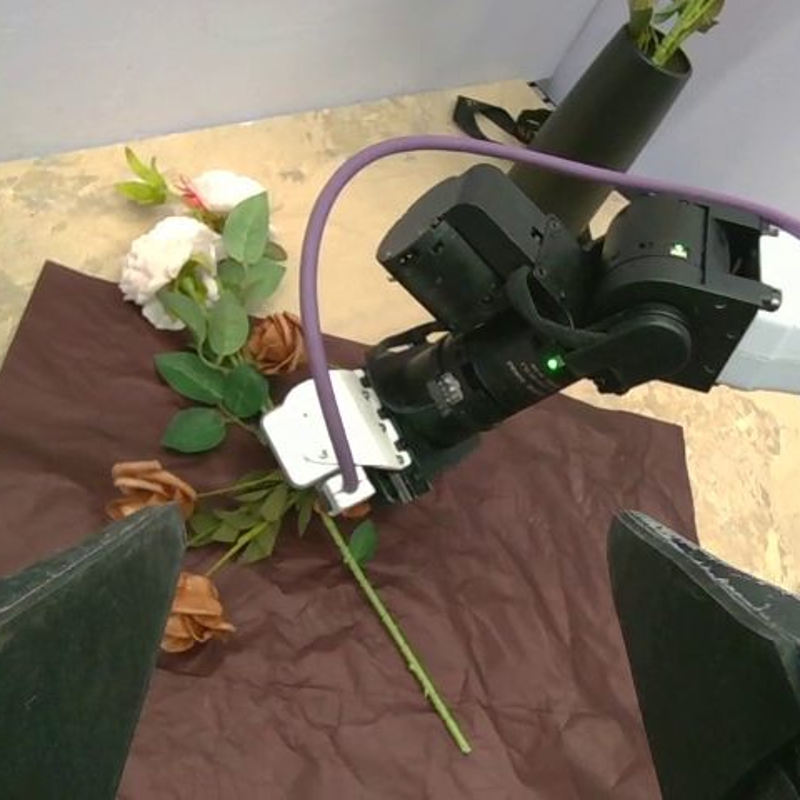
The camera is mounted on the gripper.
Input: Hit the brown rose at (x=275, y=337) sideways toward the nearest side edge of the frame. Which way is that, right or left?
Output: left
Input: Which side, right or left, should the arm veer to avoid clipping the brown rose at (x=275, y=337)?
Output: right
